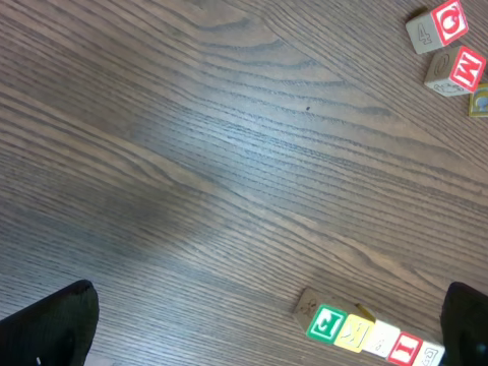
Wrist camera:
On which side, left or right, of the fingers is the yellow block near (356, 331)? right
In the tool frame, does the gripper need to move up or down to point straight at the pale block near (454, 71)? up
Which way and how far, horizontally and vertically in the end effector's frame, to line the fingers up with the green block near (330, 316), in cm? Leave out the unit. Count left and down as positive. [-5.4, 14.6]
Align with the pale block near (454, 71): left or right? right
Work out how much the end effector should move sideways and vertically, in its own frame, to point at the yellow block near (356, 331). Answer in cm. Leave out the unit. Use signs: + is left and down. [-7.8, 16.5]
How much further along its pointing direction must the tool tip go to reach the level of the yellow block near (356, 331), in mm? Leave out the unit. 126
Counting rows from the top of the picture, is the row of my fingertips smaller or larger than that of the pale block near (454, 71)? larger
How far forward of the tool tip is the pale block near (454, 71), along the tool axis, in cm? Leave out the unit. 21.6
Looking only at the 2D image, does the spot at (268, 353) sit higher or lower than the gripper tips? lower
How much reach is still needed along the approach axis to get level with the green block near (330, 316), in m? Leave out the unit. 0.125
